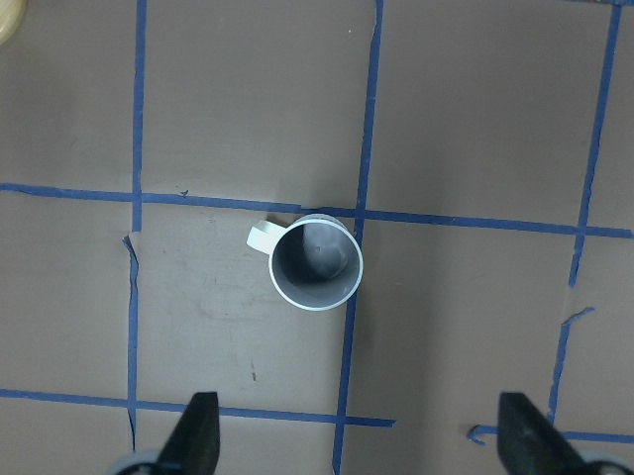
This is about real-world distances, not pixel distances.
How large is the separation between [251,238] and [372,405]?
0.771ft

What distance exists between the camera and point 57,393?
0.524 metres

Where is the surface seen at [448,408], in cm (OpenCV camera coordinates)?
(14.7, 19.3, 52.5)

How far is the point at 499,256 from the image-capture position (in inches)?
19.65

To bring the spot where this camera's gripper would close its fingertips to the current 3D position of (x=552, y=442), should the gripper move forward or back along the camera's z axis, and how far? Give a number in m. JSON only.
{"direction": "back", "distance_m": 0.046}

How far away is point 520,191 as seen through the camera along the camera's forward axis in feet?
1.604

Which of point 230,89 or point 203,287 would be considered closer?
point 230,89

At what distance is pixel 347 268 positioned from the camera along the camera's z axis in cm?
48.9

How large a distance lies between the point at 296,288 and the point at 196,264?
122mm

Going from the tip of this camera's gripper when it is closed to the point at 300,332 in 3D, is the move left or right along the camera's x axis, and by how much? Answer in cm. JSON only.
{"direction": "left", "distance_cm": 3.4}

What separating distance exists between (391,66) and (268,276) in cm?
25.6

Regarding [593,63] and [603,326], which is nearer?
[593,63]

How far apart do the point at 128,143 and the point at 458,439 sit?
1.618ft

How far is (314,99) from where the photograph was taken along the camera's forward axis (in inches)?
18.74

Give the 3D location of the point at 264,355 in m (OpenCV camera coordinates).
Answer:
(-0.061, 0.131, 0.517)

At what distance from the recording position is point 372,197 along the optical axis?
0.491m

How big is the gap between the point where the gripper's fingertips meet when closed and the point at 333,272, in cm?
34.1

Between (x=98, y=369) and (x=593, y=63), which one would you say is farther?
(x=98, y=369)

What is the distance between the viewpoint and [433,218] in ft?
1.618

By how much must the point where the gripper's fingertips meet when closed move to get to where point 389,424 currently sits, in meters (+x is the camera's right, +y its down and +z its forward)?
(0.068, 0.155, 0.368)

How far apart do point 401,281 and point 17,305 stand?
427 millimetres

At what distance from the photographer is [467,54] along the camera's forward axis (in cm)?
46.9

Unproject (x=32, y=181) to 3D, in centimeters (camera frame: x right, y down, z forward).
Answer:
(-30.7, -6.2, 48.9)

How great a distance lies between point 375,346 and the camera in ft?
1.689

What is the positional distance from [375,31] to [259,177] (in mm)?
191
